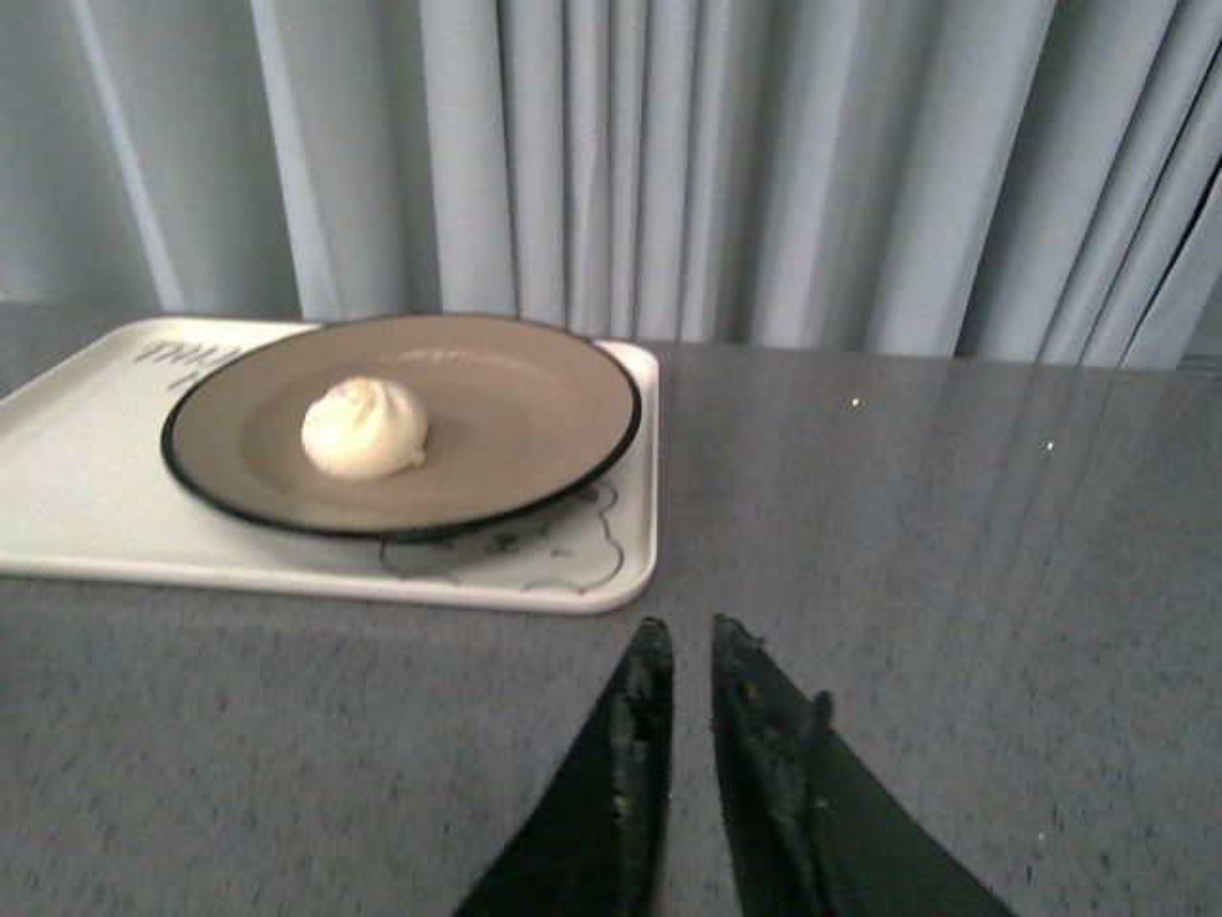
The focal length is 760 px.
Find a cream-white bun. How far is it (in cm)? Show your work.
Position in the image: (365, 426)
Opposite edges: (302, 428), (426, 428)
Apparent size = 426 - 302 = 124 px
Real size: about 5.8 cm
Depth = focal length * real size / apparent size = 760 * 5.8 / 124 = 35.5 cm
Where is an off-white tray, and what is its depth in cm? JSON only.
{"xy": [77, 480], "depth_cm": 40.6}
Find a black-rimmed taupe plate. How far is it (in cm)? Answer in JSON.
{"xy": [518, 409], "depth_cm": 43.7}
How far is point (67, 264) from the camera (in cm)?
61.7
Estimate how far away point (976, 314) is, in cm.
59.7
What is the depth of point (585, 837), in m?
0.063
